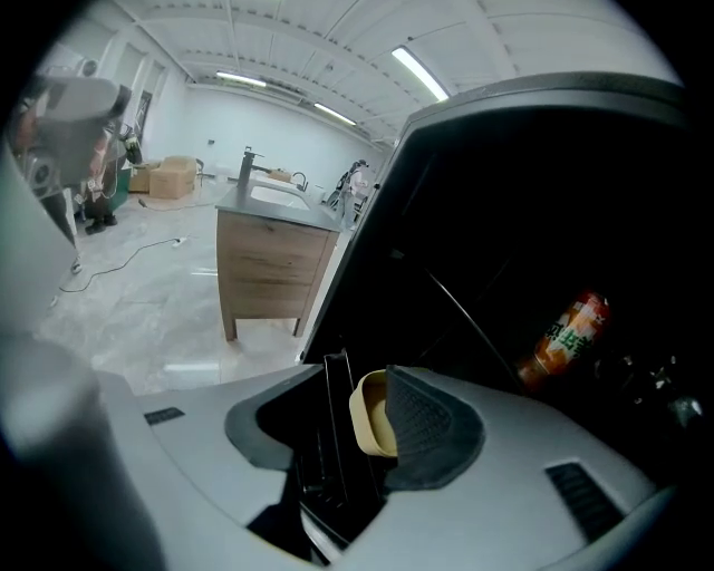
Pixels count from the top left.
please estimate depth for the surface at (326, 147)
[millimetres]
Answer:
Looks like 4282 mm.
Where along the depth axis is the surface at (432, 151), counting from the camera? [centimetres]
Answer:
Somewhere near 16.0 cm.
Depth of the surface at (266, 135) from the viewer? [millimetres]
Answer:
That's 3443 mm.
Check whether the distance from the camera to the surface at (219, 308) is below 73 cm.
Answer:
No
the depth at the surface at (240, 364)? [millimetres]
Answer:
Close to 754 mm.
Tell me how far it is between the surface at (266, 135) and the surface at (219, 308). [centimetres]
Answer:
About 518.1 cm, straight-line.
